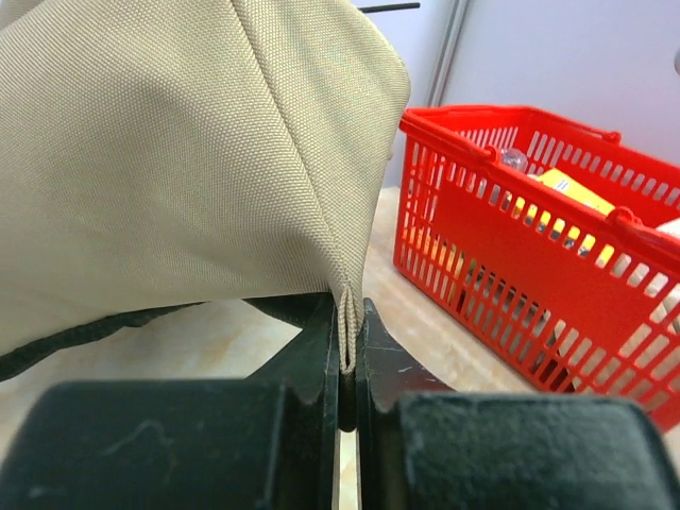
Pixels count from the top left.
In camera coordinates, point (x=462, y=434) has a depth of 31 millimetres.
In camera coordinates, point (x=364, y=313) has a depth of 122 millimetres.
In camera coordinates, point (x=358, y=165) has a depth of 134 millimetres.
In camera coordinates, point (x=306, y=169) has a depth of 125 millimetres.
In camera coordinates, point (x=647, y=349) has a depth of 377 millimetres.
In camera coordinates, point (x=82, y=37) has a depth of 118 millimetres.
